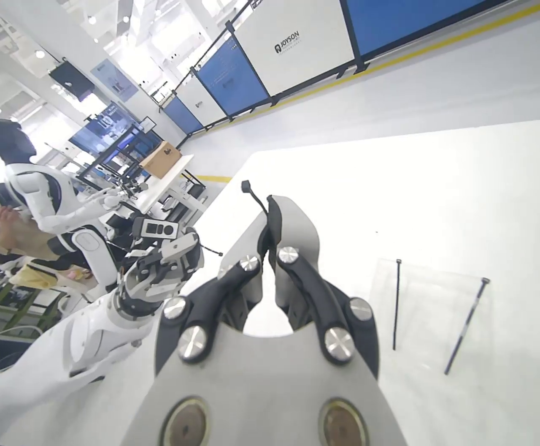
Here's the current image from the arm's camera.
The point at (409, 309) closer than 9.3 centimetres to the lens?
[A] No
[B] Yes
[A]
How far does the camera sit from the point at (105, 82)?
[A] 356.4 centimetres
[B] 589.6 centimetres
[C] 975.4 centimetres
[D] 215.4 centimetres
[A]
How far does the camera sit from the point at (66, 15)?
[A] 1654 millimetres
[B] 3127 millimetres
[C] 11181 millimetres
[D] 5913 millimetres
[B]
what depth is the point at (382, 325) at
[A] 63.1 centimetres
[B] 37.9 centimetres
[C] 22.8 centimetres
[C]
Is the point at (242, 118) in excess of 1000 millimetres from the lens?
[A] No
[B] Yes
[B]
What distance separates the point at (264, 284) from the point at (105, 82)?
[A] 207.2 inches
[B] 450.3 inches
[A]
